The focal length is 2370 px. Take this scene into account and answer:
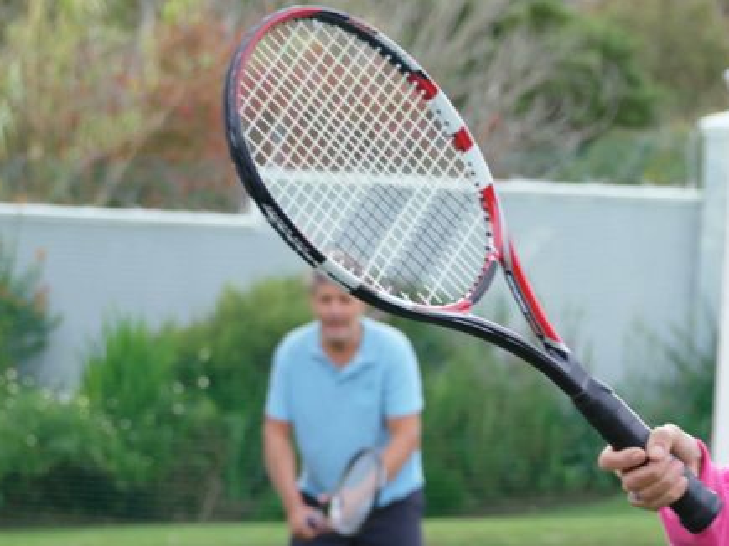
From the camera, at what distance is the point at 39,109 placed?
17.3 m

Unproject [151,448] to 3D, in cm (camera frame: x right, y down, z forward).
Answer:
(-110, 91, 1243)

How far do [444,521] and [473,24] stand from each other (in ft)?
38.7

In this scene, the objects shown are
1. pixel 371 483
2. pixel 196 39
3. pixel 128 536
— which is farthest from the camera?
pixel 196 39

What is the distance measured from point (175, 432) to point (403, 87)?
28.6ft

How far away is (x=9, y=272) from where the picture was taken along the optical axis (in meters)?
14.0

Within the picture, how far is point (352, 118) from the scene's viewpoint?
4.03 metres

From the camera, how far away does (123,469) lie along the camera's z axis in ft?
40.3

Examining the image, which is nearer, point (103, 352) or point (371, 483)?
point (371, 483)

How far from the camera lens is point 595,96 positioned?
26111 mm

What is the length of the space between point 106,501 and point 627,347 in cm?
334

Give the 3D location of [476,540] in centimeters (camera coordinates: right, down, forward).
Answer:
(54, 128, 1134)

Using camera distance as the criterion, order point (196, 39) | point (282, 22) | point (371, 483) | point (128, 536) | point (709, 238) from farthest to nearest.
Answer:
point (196, 39)
point (709, 238)
point (128, 536)
point (371, 483)
point (282, 22)

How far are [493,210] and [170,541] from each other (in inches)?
317

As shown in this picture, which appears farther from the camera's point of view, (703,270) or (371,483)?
(703,270)

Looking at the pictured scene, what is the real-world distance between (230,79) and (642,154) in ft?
54.9

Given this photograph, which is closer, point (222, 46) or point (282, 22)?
point (282, 22)

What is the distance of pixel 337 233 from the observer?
387 cm

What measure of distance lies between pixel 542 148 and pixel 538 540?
12.6 meters

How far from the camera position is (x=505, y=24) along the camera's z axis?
24.7m

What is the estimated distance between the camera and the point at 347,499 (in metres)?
7.11

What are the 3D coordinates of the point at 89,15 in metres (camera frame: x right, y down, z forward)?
(-2.12, -1.99, 18.56)

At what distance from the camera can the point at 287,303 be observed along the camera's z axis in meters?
13.1
